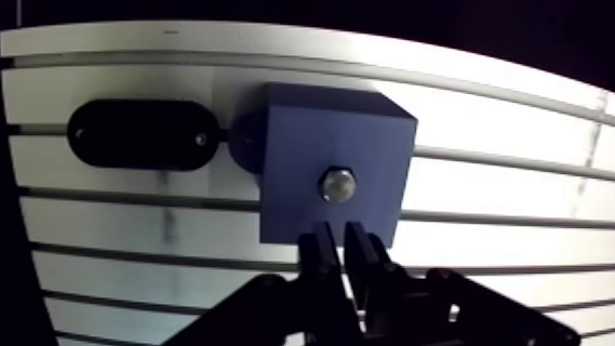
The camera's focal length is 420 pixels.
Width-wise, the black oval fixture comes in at 4.3 cm.
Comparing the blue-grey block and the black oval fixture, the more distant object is the black oval fixture.
